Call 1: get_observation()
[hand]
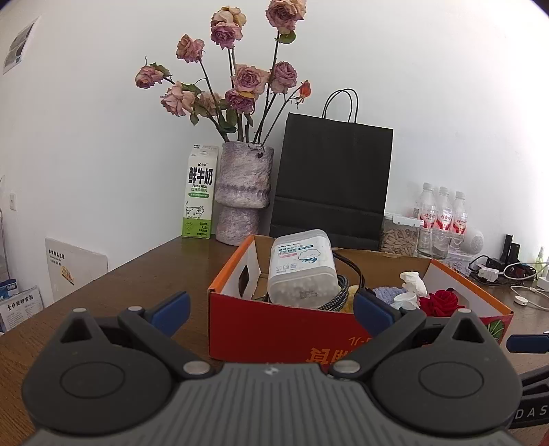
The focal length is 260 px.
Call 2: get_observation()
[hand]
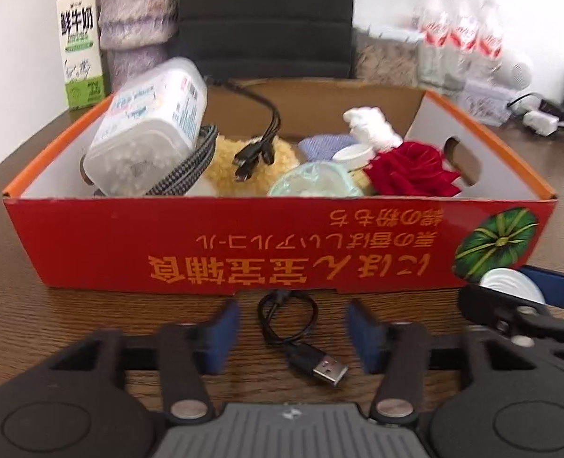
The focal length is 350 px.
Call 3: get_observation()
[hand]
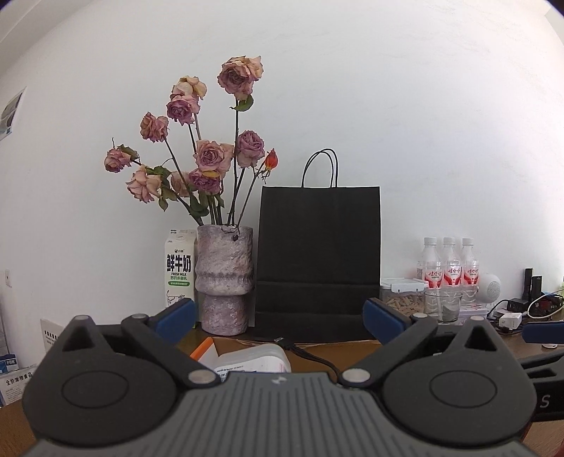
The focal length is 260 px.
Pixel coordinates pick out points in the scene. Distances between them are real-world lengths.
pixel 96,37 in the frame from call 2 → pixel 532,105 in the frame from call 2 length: 33.2 inches
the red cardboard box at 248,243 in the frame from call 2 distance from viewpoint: 6.6 inches
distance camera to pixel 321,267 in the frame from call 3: 20.4 inches
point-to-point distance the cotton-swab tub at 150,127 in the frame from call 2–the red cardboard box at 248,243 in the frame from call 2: 3.1 inches
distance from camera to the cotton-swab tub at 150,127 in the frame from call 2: 6.6 inches
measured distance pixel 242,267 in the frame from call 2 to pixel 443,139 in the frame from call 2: 9.3 inches
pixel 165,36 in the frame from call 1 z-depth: 24.3 inches
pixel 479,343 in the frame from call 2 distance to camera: 3.1 inches
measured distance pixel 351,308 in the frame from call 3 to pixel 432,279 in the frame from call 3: 8.6 inches
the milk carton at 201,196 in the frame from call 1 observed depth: 23.6 inches
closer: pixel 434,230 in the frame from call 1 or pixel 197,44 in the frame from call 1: Pixel 197,44 in the frame from call 1
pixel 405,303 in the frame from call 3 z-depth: 19.4 inches
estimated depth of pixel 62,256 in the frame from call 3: 28.4 inches
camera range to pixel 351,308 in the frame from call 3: 19.7 inches
